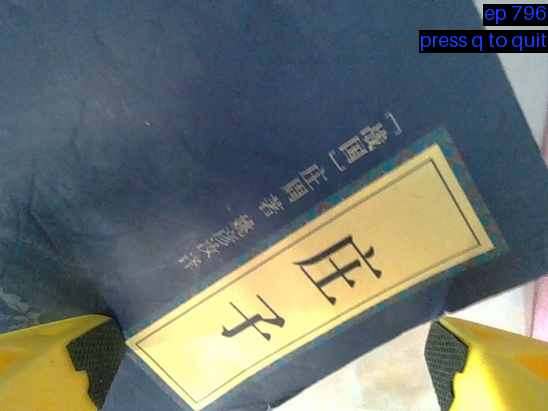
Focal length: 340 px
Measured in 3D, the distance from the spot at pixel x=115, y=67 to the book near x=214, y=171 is 3 centimeters.
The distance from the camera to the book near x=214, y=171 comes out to 8 centimeters.
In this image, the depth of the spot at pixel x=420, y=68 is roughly 7 centimeters.
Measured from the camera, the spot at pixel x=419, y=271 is 9 centimeters away.
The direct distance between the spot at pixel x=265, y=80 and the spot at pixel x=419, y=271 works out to 6 centimeters.
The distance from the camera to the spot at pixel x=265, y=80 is 7 centimeters.
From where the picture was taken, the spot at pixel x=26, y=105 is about 7 centimeters away.
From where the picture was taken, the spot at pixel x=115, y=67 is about 6 centimeters away.
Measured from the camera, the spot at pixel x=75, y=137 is 7 centimeters away.
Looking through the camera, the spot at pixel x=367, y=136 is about 7 centimeters away.
